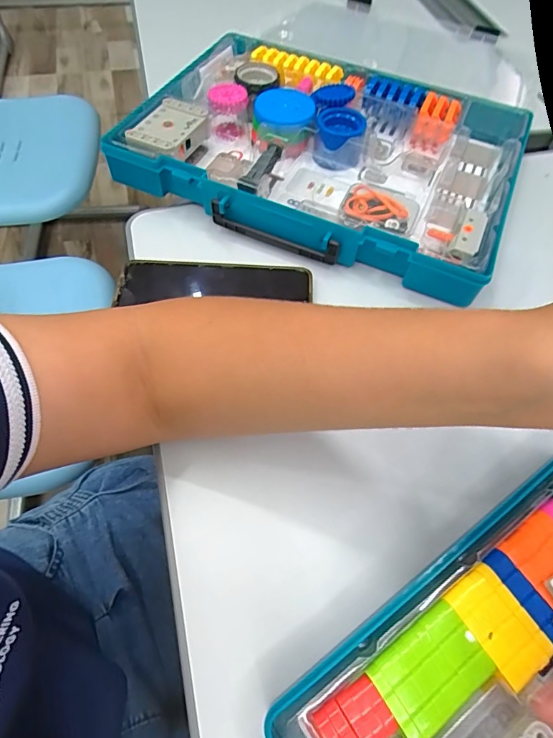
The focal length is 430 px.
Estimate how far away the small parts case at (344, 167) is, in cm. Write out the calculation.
Endpoints: (105, 135), (501, 240)
True size ≈ 40.8 cm
Apparent size = √((501 − 105)² + (240 − 135)²) = 410 px
Depth = focal length × true size ÷ apparent size = 430 × 40.8 ÷ 410 = 42.8 cm
